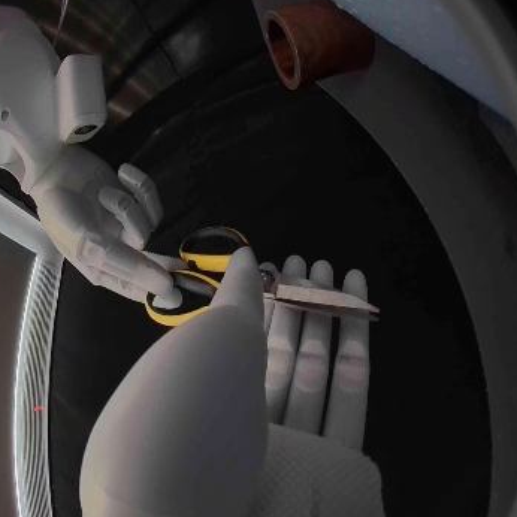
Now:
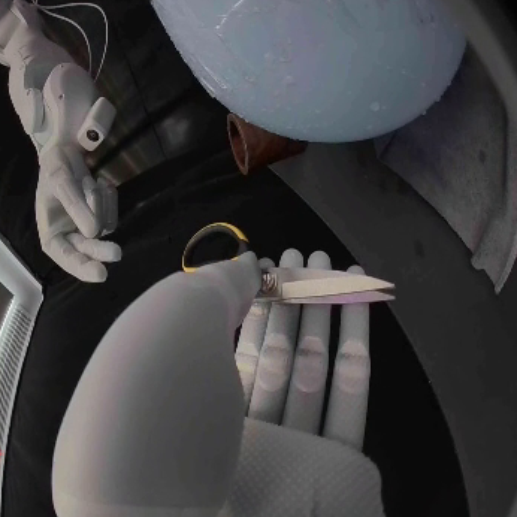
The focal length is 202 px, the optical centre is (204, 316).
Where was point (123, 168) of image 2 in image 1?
[132, 96]
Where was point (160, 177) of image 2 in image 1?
[176, 99]
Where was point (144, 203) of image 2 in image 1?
[160, 131]
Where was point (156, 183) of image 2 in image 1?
[171, 106]
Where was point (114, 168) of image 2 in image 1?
[122, 98]
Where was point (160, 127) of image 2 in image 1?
[169, 46]
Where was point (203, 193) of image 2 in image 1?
[227, 111]
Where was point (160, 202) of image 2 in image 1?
[178, 126]
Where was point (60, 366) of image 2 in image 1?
[91, 317]
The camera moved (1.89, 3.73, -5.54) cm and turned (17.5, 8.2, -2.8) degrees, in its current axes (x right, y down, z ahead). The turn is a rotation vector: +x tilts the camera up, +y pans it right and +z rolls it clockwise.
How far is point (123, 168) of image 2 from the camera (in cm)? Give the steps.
Same point in image 1: (132, 96)
Lens distortion: too large to triangulate
Depth ≈ 99.5 cm
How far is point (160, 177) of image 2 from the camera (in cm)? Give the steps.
Same point in image 1: (176, 99)
Lens distortion: too large to triangulate
Depth ≈ 107.8 cm
